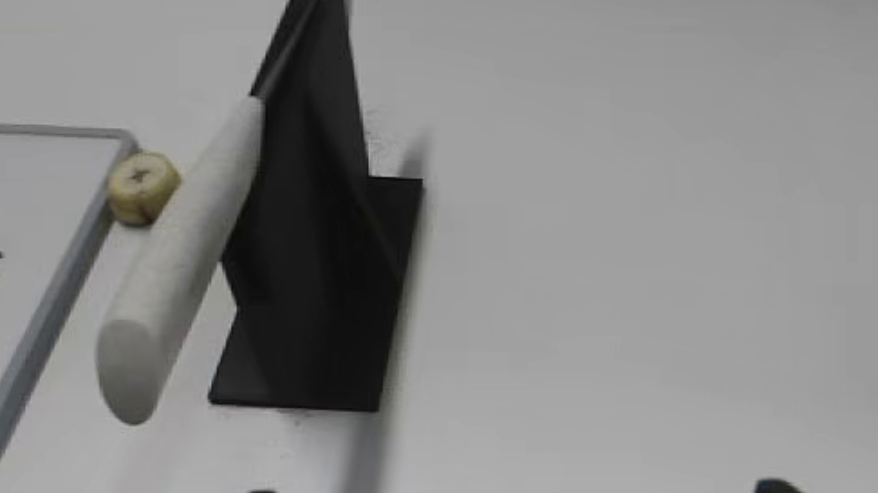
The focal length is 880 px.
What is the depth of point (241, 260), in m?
0.333
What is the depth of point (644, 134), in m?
0.528
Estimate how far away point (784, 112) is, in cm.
54.2
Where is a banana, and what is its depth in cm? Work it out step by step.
Pixel: (141, 185)
Opposite edges: (118, 220), (161, 155)
Size in pixels = √((161 - 118)² + (220 - 155)²) = 78 px
Real size ≈ 4.2 cm
Distance from the camera = focal length · real size / size in pixels = 880 · 4.2 / 78 = 47.4 cm
